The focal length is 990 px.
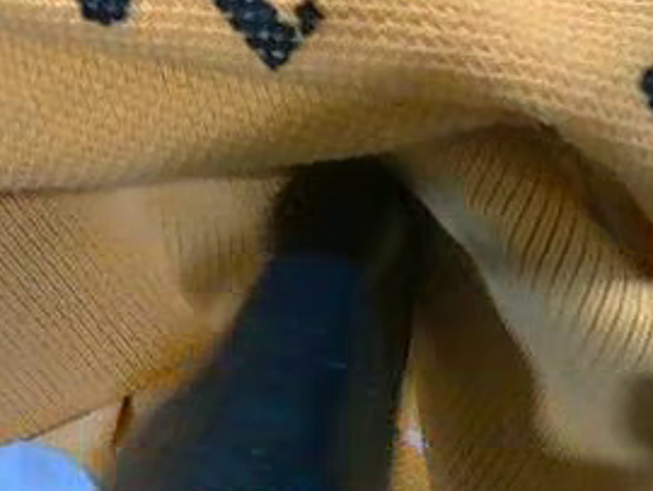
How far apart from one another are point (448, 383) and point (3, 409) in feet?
0.207

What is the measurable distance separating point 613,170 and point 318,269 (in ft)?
0.074

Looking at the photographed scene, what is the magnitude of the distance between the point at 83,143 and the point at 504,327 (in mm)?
38

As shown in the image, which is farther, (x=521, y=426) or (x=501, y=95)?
(x=521, y=426)

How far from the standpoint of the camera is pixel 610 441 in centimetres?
8.9

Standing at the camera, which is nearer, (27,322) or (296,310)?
(296,310)

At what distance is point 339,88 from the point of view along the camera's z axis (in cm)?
6.7

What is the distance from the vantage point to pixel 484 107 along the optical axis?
6.6 cm

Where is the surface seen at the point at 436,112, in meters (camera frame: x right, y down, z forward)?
(0.008, -0.009, 0.068)

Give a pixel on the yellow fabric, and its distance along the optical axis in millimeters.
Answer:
[552, 322], 78 millimeters

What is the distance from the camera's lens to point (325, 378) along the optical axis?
63mm

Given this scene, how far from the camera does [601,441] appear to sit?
90 mm

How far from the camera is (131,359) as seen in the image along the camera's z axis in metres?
0.114

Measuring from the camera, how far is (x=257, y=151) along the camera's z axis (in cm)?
7.6

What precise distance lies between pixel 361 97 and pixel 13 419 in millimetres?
84

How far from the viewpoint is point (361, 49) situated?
0.063 m

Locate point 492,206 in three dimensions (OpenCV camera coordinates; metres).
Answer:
(0.013, -0.003, 0.076)
